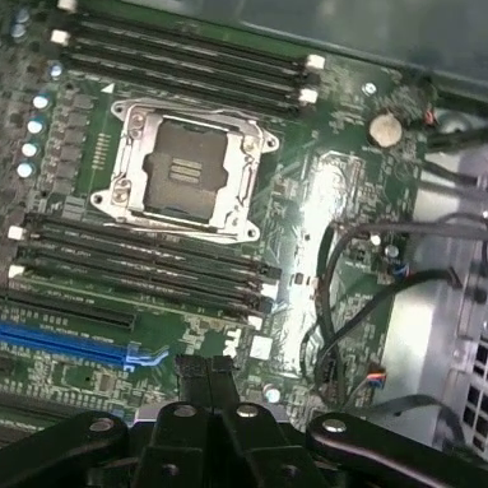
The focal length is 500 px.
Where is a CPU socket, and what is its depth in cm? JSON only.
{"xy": [184, 176], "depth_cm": 30.4}
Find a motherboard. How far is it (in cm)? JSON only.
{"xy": [133, 187], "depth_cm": 29.8}
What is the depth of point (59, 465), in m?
0.087
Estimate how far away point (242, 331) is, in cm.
30.7
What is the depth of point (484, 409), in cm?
29.8
